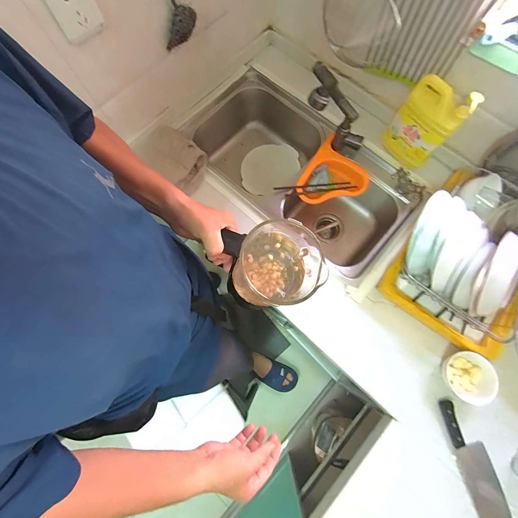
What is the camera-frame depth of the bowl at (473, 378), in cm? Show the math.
Opposite edges: (442, 377), (498, 378)
Real span parallel to the image plane ≈ 13.2 cm
Span in the image = √((498 - 442)² + (378 - 377)²) = 56 px
Focal length ≈ 260 px
Distance from the camera = focal length · real span / span in the image = 260 · 13.2 / 56 = 61.3 cm
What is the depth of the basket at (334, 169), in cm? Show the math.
Opposite edges: (302, 201), (353, 161)
Real span parallel to the image plane ≈ 20.3 cm
Span in the image = √((353 - 302)² + (201 - 161)²) = 65 px
Distance from the camera = focal length · real span / span in the image = 260 · 20.3 / 65 = 81.2 cm
